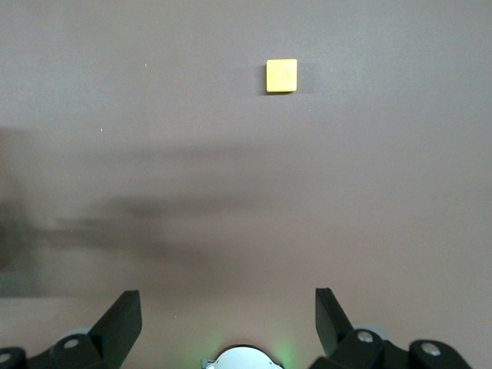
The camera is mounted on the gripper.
i need the depth for the block @ <281, 76>
[m] Round it.

Around 0.49m.

how wide would u say the block @ <281, 76> is
[m] Round it.

Something like 0.05m.

